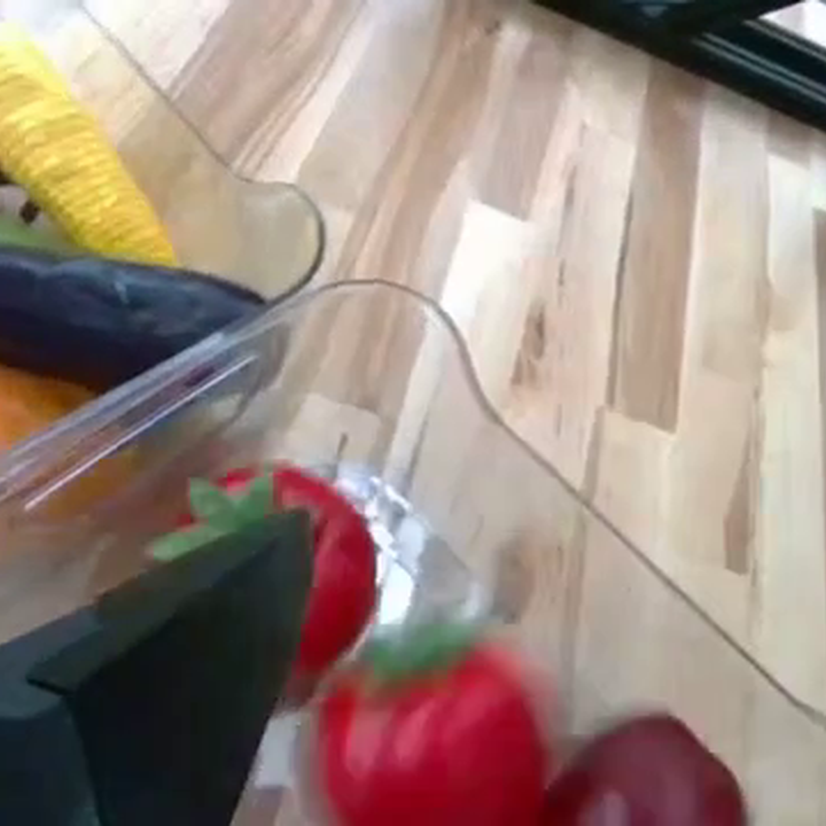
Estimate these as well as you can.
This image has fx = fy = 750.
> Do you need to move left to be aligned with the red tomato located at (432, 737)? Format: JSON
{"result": true}
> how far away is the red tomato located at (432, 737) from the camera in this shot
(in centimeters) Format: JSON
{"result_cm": 20.7}
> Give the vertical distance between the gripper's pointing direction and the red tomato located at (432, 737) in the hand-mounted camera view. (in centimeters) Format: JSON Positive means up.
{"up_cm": -9.9}
